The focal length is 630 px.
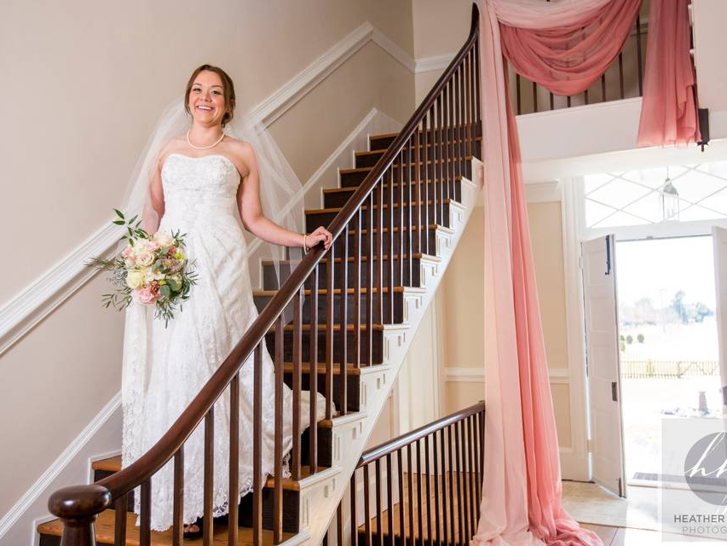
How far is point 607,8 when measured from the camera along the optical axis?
437 cm

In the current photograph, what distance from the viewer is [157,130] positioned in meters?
2.60

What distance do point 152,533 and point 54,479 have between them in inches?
29.7

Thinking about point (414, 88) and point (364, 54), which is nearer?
point (364, 54)

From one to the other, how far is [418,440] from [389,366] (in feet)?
1.53

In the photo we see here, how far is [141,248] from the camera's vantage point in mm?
2167

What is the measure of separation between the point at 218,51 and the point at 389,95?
243 cm

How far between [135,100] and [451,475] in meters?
2.53

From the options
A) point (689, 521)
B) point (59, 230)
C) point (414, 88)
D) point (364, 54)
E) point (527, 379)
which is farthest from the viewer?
point (414, 88)

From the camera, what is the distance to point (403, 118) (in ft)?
20.3

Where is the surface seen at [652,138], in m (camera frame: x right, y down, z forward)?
(1.88, -0.87, 4.04)

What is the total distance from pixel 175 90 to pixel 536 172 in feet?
9.35

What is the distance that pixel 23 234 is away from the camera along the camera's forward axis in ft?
8.84

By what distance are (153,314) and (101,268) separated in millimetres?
779

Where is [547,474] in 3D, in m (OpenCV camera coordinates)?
(1.13, 1.24, 3.84)

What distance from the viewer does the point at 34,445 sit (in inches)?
106

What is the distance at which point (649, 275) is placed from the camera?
8.33m

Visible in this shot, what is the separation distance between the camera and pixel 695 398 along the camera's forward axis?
863cm

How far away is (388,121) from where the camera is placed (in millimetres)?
5851

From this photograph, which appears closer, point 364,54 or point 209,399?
point 209,399

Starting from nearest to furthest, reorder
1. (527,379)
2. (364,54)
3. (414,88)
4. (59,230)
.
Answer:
(59,230), (527,379), (364,54), (414,88)

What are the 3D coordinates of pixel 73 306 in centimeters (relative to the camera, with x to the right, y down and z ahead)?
(-130, 15, 287)

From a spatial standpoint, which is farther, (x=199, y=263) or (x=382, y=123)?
(x=382, y=123)
